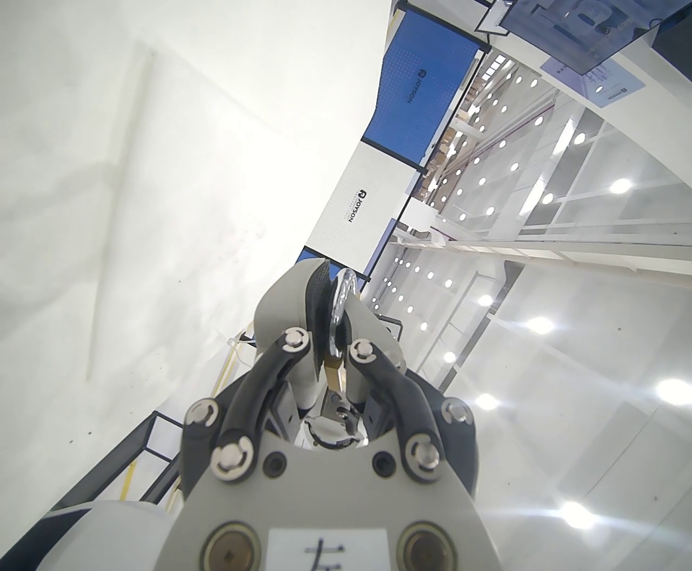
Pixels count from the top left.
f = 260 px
Operator: In this picture, how far from the camera is the surface at (155, 497)? Report lengths in metres.
Robot: 1.56
Operator: In this picture, how far from the camera is the surface at (367, 156)? Report lengths in metres.
Robot: 2.82
Operator: In this picture, how far from the camera is the surface at (359, 246)? Report lengths in metres.
Robot: 3.05
Operator: In this picture, how far from the camera is the surface at (265, 147)? Report lengths in metres.
Robot: 0.22
